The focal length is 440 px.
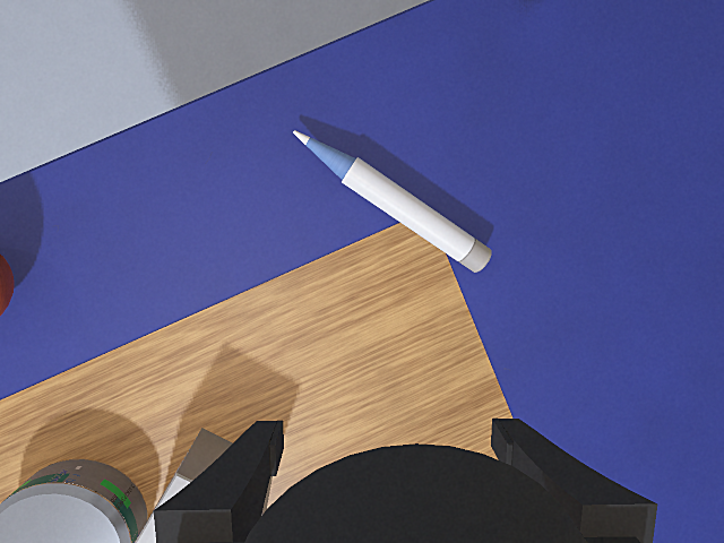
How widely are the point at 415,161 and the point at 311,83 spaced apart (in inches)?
3.22

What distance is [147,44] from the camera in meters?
1.000

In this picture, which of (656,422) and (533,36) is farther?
(656,422)

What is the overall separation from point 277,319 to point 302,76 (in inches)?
6.12

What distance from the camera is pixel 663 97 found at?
0.301m

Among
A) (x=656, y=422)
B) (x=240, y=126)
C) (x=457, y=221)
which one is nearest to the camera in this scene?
(x=240, y=126)

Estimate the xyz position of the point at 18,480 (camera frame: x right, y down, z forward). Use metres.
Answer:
(-0.223, 0.136, 0.288)

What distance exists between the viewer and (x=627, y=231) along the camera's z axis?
309 mm

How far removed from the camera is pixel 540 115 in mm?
294

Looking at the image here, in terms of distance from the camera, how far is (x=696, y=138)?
30.6 cm

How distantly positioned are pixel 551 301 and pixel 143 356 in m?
0.277

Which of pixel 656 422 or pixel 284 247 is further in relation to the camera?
pixel 656 422

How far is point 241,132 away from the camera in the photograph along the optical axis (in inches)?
10.91

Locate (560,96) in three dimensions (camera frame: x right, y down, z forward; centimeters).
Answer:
(13.2, -11.6, 29.4)

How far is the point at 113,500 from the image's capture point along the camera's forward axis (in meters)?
0.268

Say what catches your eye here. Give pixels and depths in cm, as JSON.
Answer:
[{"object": "can", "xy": [74, 506], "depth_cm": 25.8}, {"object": "marker", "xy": [402, 205], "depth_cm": 27.4}]

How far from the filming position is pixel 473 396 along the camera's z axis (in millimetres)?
312

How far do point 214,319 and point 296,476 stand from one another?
0.123 m
